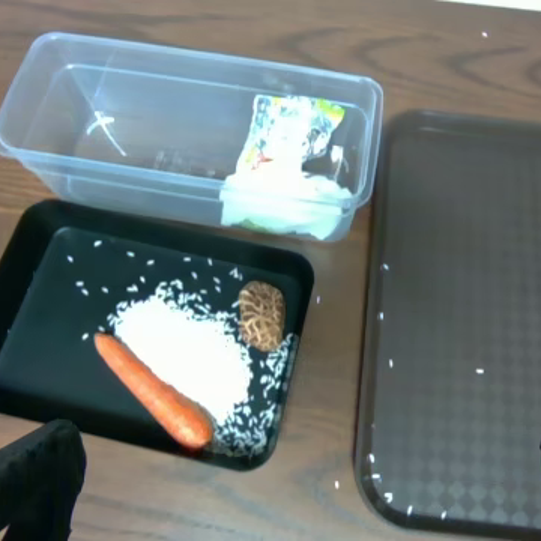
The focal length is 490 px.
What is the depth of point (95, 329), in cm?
43.7
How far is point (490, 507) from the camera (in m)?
0.398
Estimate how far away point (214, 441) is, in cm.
40.7
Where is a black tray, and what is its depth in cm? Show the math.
Pixel: (29, 373)
Endpoints: (104, 434), (156, 221)
Size in pixels = √((156 - 104)² + (434 - 221)²) = 219 px
Physical size ≈ 18.9 cm
Depth = focal length · physical size / size in pixels = 490 · 18.9 / 219 = 42.3 cm
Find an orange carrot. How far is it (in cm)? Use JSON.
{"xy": [176, 411], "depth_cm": 39.1}
